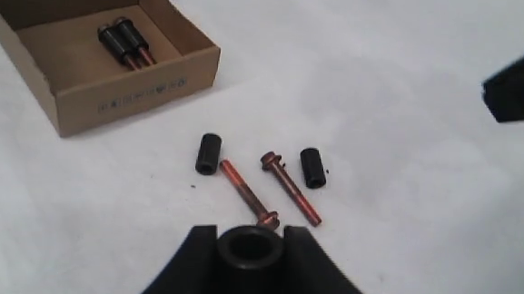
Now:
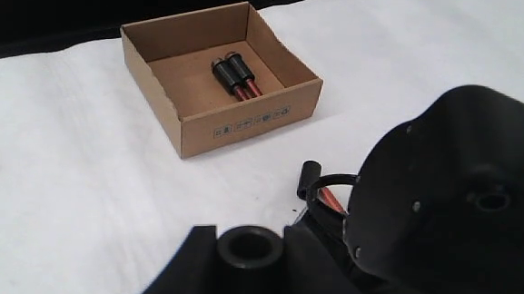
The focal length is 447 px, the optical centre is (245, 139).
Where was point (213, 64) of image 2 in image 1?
[100, 31]
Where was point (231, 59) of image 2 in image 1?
[120, 25]
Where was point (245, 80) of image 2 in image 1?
[138, 48]
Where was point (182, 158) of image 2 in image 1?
[61, 136]
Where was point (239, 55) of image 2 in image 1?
[130, 21]
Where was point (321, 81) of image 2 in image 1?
[218, 49]
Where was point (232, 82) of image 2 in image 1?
[121, 50]
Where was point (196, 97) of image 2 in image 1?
[80, 68]
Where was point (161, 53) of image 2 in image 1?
[34, 19]
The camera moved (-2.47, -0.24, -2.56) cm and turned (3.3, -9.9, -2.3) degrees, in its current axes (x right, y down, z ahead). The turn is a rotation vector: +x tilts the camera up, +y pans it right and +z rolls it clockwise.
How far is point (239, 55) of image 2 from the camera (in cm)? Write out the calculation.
Same point in image 1: (130, 21)
Lens distortion: small
With the camera's turn undone = (130, 21) rotated by (-3.3, 9.9, 2.3) degrees = (215, 48)
Parallax in x = 215 - 239 = -24 px
Pixels from centre = 215 - 245 = -30 px
Depth = (focal length * move right - pixels from centre * move ahead) / parallax = (447 * (-2.47) - (-30) * (-2.56)) / (-24) = (-1104.09 - 76.8) / (-24) = -1180.89 / (-24) = 49.2 cm
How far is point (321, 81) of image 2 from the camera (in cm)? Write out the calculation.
Same point in image 1: (218, 49)
Lens distortion: small
With the camera's turn undone = (218, 49) rotated by (-3.3, 9.9, 2.3) degrees = (298, 76)
Parallax in x = 298 - 321 = -23 px
Pixels from centre = 298 - 245 = 53 px
Depth = (focal length * move right - pixels from centre * move ahead) / parallax = (447 * (-2.47) - 53 * (-2.56)) / (-23) = (-1104.09 - (-135.68)) / (-23) = -968.41 / (-23) = 42.1 cm
